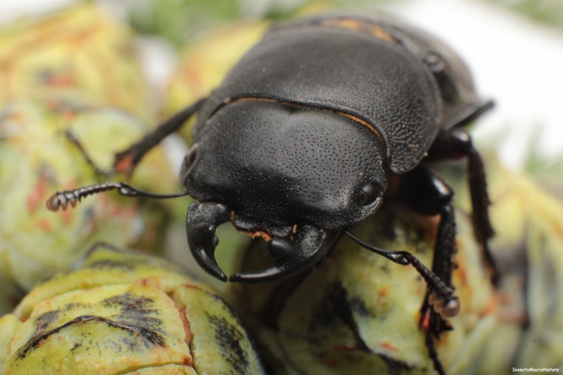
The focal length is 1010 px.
Q: What is the depth value of the black beetle seen at (326, 148)? Round it.
A: 0.04 meters
Q: Give me the range from the camera to the surface at (299, 162). Round it.
A: 0.04 meters
Q: Looking at this photo, what's the depth of the surface at (271, 68)?
A) 0.04 meters B) 0.08 meters
A: A)
